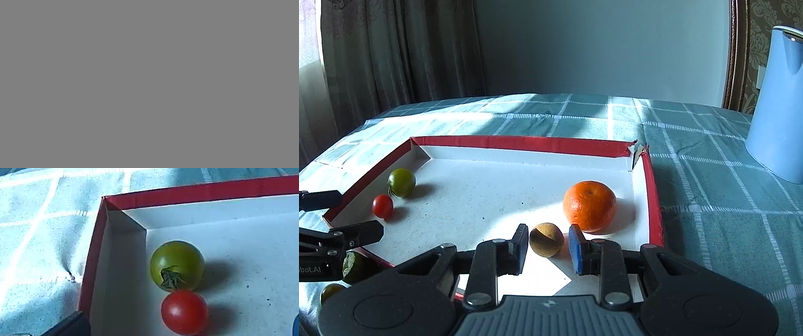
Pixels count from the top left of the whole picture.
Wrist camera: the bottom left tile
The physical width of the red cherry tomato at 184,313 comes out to 2.7 centimetres.
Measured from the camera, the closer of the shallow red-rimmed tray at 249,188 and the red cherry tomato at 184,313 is the red cherry tomato.
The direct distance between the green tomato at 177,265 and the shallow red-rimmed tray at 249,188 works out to 12.2 centimetres.
